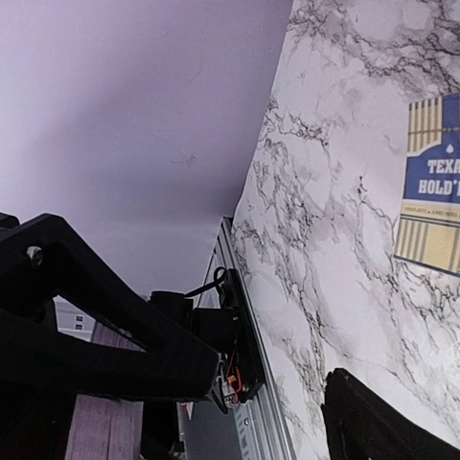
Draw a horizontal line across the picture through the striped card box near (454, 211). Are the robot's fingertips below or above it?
In the picture, the robot's fingertips are below the striped card box near (454, 211).
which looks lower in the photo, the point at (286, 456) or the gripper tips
In the photo, the point at (286, 456) appears lower than the gripper tips.
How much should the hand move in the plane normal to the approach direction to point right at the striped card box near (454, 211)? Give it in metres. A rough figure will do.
It's 0.12 m right and 0.04 m up in the gripper's frame.
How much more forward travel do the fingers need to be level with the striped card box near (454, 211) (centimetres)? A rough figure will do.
That'd be 5 cm.
